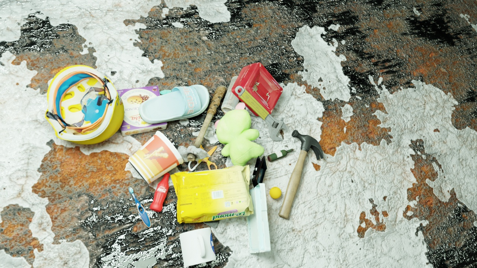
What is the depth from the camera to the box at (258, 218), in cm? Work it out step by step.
Edges: (255, 186), (261, 252)
Actual span across the view: about 20.2 cm
Apparent span = sqrt((261 - 255)^2 + (252 - 186)^2) = 66 px
Focal length: about 340 px
Distance = focal length * actual span / apparent span = 340 * 20.2 / 66 = 104.1 cm
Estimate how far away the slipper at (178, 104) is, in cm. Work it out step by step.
Edges: (139, 109), (209, 97)
Actual span across the view: about 23.0 cm
Apparent span = sqrt((209 - 139)^2 + (109 - 97)^2) = 71 px
Distance = focal length * actual span / apparent span = 340 * 23.0 / 71 = 110.1 cm
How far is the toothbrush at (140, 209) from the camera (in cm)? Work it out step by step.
Edges: (129, 187), (150, 227)
Actual span across the view: about 13.4 cm
Apparent span = sqrt((150 - 129)^2 + (227 - 187)^2) = 45 px
Distance = focal length * actual span / apparent span = 340 * 13.4 / 45 = 101.2 cm
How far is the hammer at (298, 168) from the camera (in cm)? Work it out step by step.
Edges: (301, 134), (287, 219)
Actual span across the view: about 29.7 cm
Apparent span = sqrt((301 - 287)^2 + (219 - 134)^2) = 86 px
Distance = focal length * actual span / apparent span = 340 * 29.7 / 86 = 117.4 cm
